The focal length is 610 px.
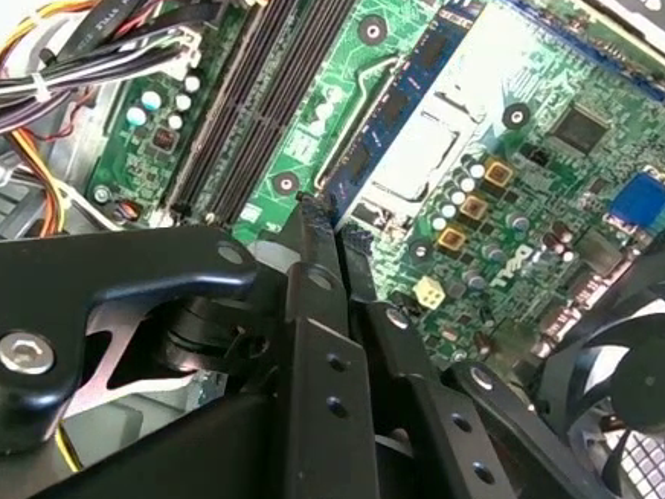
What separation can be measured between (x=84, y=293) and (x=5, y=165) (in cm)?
18.5

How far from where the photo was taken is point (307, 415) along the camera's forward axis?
3.03 inches

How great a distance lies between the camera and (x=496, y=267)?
312mm

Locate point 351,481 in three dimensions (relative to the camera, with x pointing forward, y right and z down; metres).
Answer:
(0.070, 0.002, 0.027)

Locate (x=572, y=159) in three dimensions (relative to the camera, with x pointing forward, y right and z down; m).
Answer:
(0.289, 0.109, -0.041)

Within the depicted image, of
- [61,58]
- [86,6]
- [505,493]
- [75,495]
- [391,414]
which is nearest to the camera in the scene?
[75,495]

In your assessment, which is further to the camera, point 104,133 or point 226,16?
point 104,133

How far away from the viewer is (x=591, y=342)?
0.265 m

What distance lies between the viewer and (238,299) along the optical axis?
0.110 metres

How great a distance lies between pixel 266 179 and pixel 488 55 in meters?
0.108

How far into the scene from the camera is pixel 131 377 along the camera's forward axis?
10.2 centimetres

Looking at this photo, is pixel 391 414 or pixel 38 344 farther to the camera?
pixel 391 414

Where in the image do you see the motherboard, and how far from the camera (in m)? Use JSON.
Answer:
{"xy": [522, 122], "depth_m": 0.278}

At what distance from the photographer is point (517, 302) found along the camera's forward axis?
0.322 metres

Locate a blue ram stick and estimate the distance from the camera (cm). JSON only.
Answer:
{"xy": [400, 104], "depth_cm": 17.6}

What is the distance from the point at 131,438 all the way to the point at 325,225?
213 millimetres

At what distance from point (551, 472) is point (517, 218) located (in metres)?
0.204

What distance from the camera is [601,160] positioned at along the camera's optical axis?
0.291 m

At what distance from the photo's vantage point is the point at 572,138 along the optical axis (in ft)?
0.927
